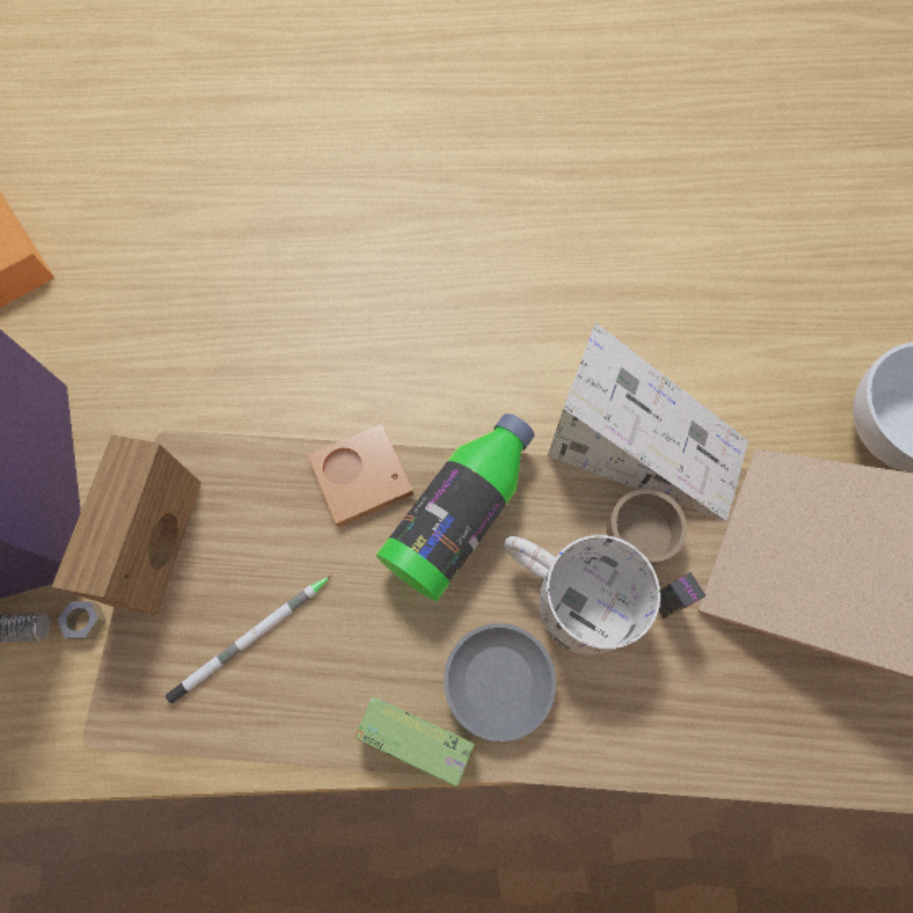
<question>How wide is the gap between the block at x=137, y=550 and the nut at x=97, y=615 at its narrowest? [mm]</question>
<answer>8</answer>
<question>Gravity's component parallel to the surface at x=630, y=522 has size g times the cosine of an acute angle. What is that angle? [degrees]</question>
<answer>90</answer>
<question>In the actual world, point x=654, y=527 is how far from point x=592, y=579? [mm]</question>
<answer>65</answer>
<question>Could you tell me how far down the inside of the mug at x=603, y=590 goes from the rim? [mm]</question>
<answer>60</answer>
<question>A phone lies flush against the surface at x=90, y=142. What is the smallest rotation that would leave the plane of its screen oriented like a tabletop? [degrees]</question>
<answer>0</answer>
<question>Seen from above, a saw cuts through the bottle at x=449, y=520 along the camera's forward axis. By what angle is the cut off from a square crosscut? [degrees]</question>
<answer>55</answer>
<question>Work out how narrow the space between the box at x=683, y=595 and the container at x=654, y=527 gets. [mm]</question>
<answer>16</answer>
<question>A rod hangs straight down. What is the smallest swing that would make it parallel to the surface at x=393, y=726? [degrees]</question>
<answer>90</answer>
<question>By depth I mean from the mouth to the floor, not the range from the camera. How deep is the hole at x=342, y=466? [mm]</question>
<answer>6</answer>
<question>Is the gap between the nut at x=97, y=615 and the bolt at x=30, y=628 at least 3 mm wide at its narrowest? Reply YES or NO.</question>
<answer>YES</answer>
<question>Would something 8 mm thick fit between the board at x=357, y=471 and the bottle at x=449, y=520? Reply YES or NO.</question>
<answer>YES</answer>
